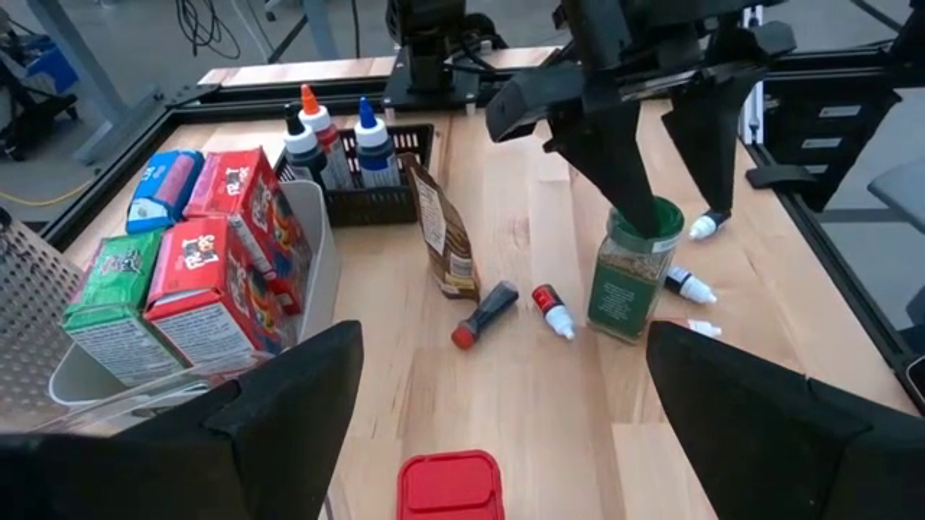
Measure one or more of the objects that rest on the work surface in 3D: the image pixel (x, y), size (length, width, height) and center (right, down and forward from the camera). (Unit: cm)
- brown snack bag: [444, 234], [7.1, 2.4, 9.7], [-1.8, -1.1, 37.2] cm
- black tube with red cap: [505, 295], [6.6, 1.7, 1.7], [1.9, 4.6, 36.9] cm

